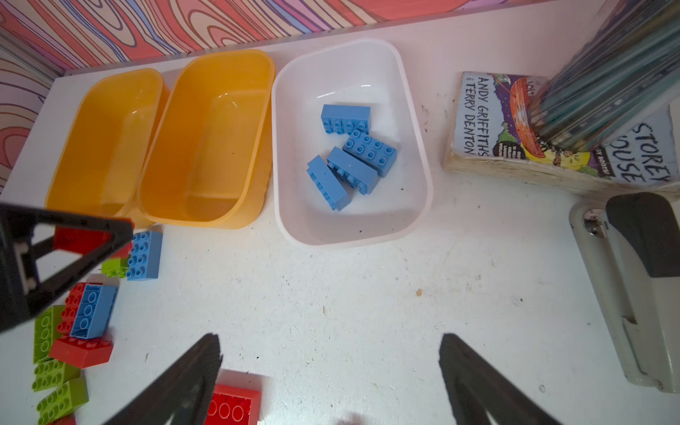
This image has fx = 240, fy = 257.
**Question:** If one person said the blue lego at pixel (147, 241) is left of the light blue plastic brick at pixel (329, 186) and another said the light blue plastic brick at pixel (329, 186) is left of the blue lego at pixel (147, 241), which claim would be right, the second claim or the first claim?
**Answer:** the first claim

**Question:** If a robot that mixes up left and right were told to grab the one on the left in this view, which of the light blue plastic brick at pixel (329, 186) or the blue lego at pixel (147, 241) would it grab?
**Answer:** the light blue plastic brick

